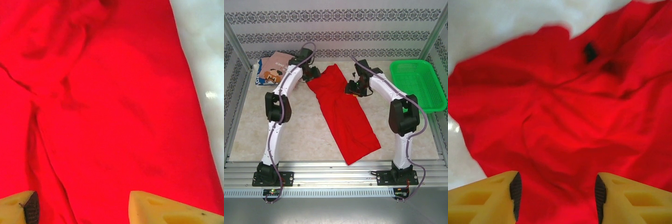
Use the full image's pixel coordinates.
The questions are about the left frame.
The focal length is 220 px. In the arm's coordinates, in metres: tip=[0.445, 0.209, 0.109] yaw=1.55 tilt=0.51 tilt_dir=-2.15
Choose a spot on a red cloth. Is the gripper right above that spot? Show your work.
Red cloth: at (87, 105)
Spot straight below the gripper: (130, 144)
Gap right in the image: about -0.037 m
Gap up in the image: about 0.029 m
Image right, in the arm's axes = (cos(yaw), sin(yaw)) = (cos(1.55), sin(1.55)) = (0.021, 1.000)
Image up, in the arm's axes = (-sin(yaw), cos(yaw)) = (-1.000, 0.021)
Move = gap right * image right + gap up * image up = -0.037 * (0.021, 1.000) + 0.029 * (-1.000, 0.021) = (-0.030, -0.036) m
Target = tip + move = (0.445, 0.209) + (-0.030, -0.036) = (0.415, 0.173) m
Length of the move = sqrt((-0.030)^2 + (-0.036)^2) = 0.047 m
Lined up (within 0.02 m)? 0.047 >= 0.02, so no
